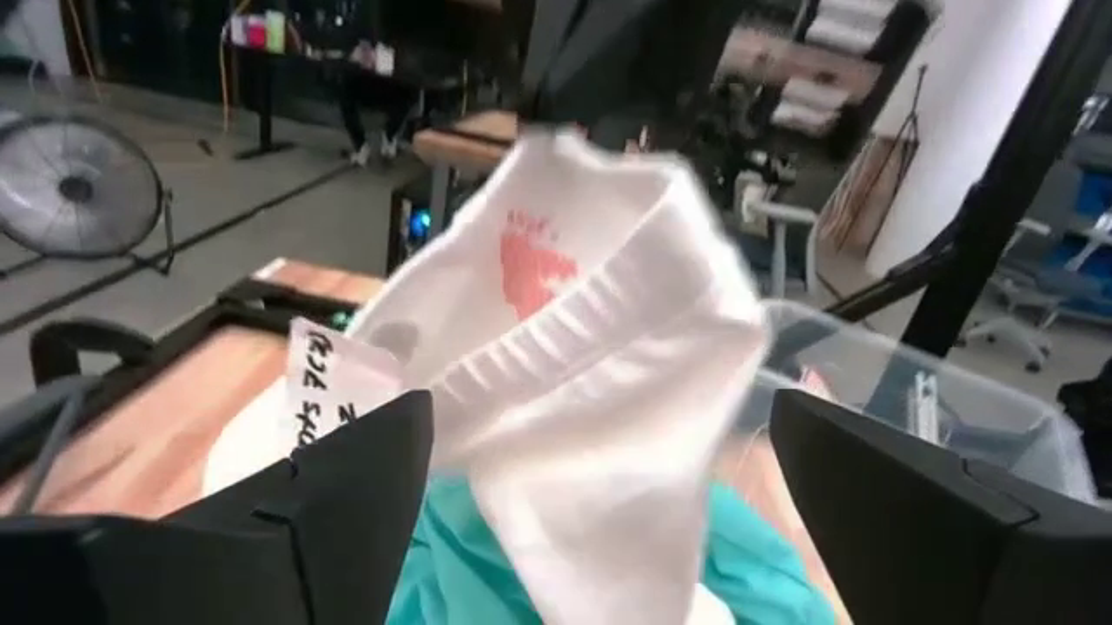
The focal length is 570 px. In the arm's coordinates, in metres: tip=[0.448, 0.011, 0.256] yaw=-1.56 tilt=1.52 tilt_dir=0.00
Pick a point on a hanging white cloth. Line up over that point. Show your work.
Hanging white cloth: pixel (591, 348)
Spot straight below the gripper: below the picture
Gap right in the picture ~ -0.003 m
Gap up in the picture ~ 0.022 m
Picture right, in the arm's axes = (cos(yaw), sin(yaw)) = (cos(-1.56), sin(-1.56)) = (0.011, -1.000)
Picture up, in the arm's axes = (-sin(yaw), cos(yaw)) = (1.000, 0.011)
Move = gap right * picture right + gap up * picture up = -0.003 * (0.011, -1.000) + 0.022 * (1.000, 0.011) = (0.022, 0.003) m
Goal = tip + move = (0.448, 0.011) + (0.022, 0.003) = (0.470, 0.014) m
Distance to move = sqrt(0.022**2 + 0.003**2) = 0.022 m
Lined up already (within 0.02 m)? 0.022 >= 0.02, so no
